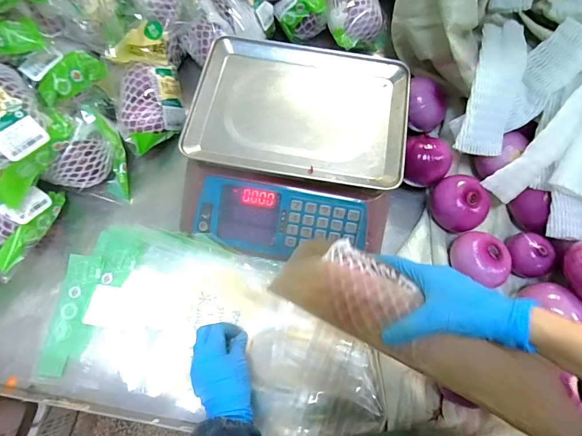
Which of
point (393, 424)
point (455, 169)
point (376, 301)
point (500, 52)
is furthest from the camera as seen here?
point (455, 169)

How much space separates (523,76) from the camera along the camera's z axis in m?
0.55

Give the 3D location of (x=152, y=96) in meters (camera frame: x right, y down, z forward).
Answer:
(-0.236, -0.206, 0.603)

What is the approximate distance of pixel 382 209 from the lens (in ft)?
1.78

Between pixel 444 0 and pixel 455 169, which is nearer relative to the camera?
pixel 444 0

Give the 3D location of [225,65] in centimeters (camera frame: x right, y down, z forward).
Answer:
(-10.8, -25.2, 58.5)

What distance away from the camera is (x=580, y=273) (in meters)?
0.47

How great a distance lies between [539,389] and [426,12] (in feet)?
1.73

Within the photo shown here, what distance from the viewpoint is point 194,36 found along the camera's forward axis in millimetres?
663

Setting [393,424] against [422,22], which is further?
[422,22]

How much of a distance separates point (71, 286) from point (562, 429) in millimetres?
658

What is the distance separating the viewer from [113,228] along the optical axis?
23.14 inches

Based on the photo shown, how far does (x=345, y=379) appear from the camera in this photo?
1.641 feet

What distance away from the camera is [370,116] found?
1.850 ft

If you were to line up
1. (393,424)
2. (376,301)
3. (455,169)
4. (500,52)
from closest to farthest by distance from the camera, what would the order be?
(376,301) → (393,424) → (500,52) → (455,169)

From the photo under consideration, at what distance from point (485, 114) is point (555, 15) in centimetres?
18.6

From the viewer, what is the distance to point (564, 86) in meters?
0.53

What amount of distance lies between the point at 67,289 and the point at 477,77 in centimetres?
71.9

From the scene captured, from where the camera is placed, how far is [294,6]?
68.3 cm

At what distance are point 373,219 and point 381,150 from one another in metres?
0.10

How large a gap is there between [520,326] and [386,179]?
10.05 inches

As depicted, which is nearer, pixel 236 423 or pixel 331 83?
pixel 236 423

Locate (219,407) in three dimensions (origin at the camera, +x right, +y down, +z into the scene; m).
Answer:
(-0.088, 0.234, 0.436)
